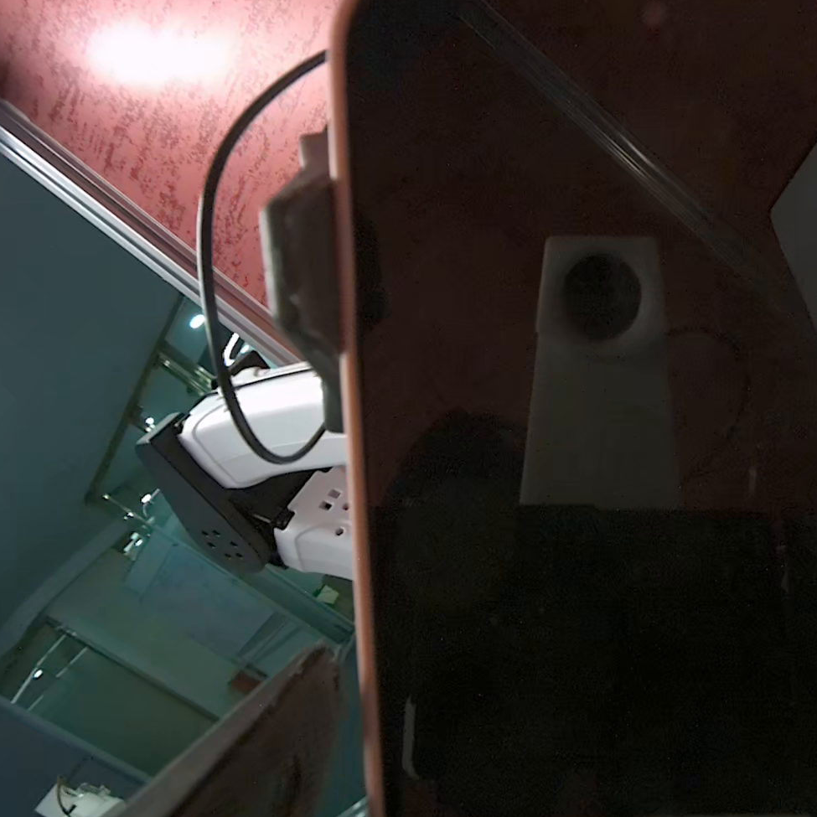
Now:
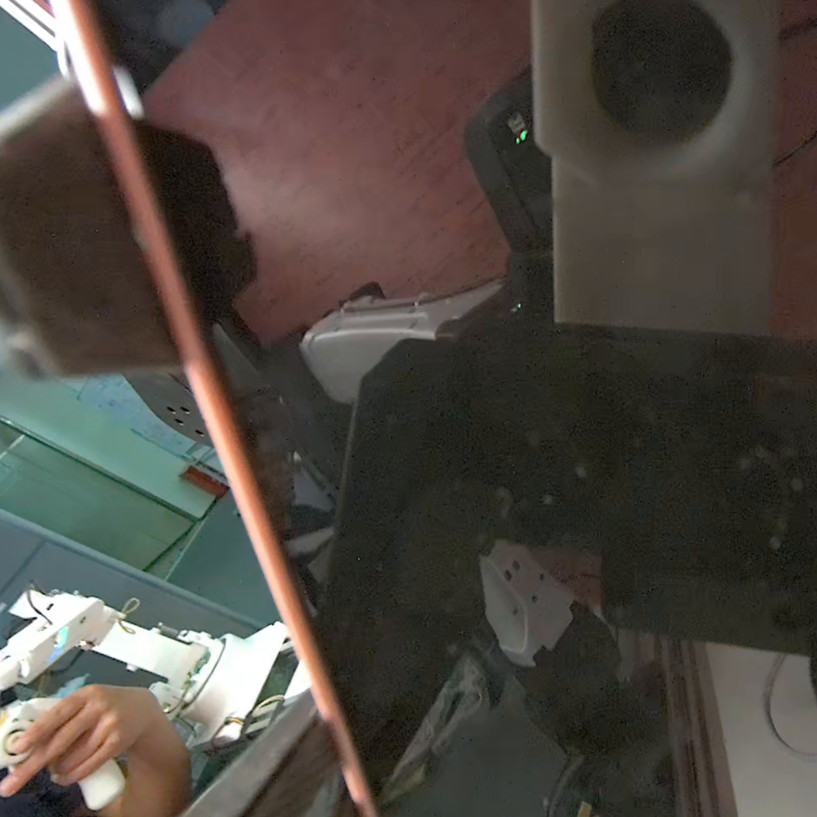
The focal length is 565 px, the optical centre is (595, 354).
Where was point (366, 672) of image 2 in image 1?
moved
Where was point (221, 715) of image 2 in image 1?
out of view
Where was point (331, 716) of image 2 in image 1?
moved
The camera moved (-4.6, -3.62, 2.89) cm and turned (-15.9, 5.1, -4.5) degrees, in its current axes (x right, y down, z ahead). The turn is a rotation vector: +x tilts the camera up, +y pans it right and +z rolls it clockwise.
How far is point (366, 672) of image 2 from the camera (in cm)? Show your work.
Same point in image 1: it moved, so can't triangulate
Depth ~ 7.5 cm
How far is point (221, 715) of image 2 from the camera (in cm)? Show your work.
Same point in image 1: out of view, so can't triangulate
Depth ~ 81.3 cm
